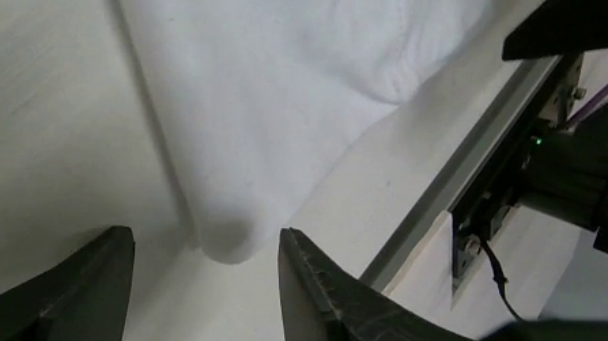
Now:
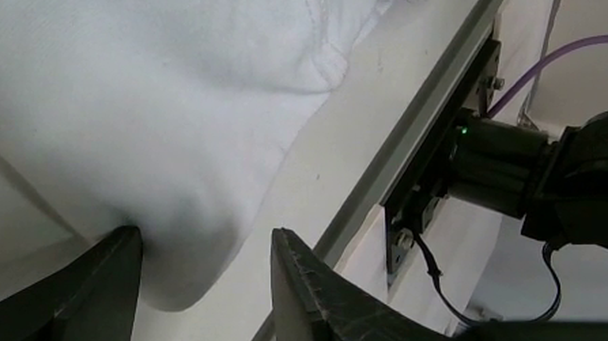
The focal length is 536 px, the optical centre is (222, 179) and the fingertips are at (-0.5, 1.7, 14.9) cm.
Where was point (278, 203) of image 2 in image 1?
[346, 203]
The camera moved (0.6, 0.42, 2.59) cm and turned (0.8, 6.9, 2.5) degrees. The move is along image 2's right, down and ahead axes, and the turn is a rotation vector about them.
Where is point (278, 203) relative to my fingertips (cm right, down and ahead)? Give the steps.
Match in image 1: (346, 203)
Lens distortion: small
Without the rotation = (346, 203) rotated by (-0.8, -6.9, -2.5) degrees = (281, 206)
Disparity in x = 281 - 278 = 3 px, too small to triangulate
Depth ≈ 22.6 cm
Right of the camera = (x - centre x) · depth / focal length = (278 - 222) · 22.6 / 536 = 2.4 cm
Down from the camera = (y - centre y) · depth / focal length = (203 - 179) · 22.6 / 536 = 1.0 cm
Offset = (right, down, depth) - fingertips = (2.4, 1.0, 22.6) - (-0.5, 1.7, 14.9) = (2.9, -0.7, 7.7) cm
Is that point where the fingertips would close? no
